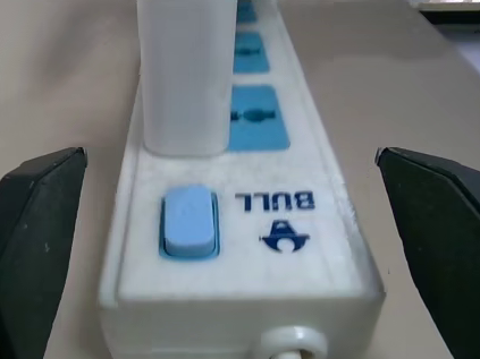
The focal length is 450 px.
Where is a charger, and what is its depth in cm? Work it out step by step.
Location: (186, 49)
Endpoints: (140, 48), (234, 48)
Span in pixels = 234 - 140 = 94 px
True span: about 2.3 cm
Depth = focal length * true span / span in pixels = 450 * 2.3 / 94 = 11.0 cm
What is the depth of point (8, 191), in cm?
7.4
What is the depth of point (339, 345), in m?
0.103
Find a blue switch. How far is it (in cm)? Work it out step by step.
Location: (190, 223)
Endpoints: (161, 221), (216, 221)
Span in pixels = 216 - 161 = 55 px
True span: about 1.3 cm
Depth = focal length * true span / span in pixels = 450 * 1.3 / 55 = 10.6 cm
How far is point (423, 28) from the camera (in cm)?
25.2
